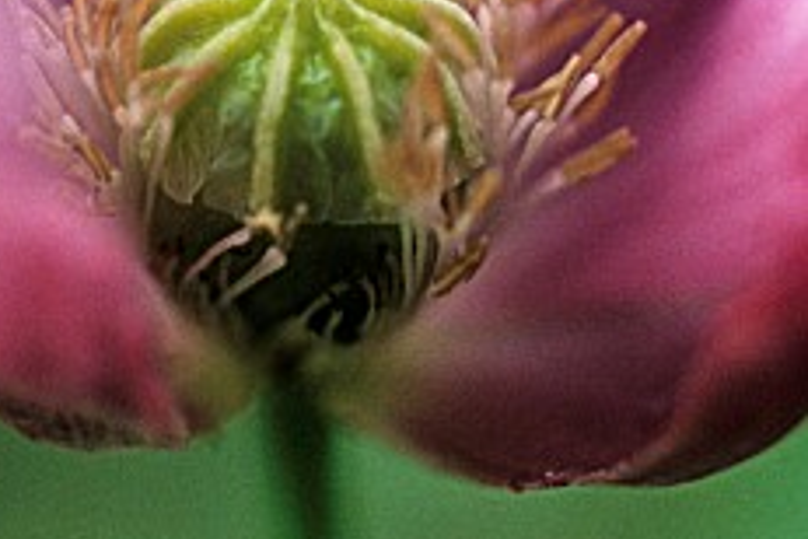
What's the length of the vector from the spot at pixel 743,215 to the spot at pixel 131,519? Use inches.
2
distance camera the spot at pixel 743,215
Use inches.
10
How far away does the spot at pixel 131,519 sit from the point where this was shot? Use inches.
11
Depth to the spot at pixel 498,75, please. Use inches.
10
What's the distance to the ring of stamens from the camera position? Use inches.
10
What's the distance from my viewpoint to the spot at pixel 428,176? Use inches.
10
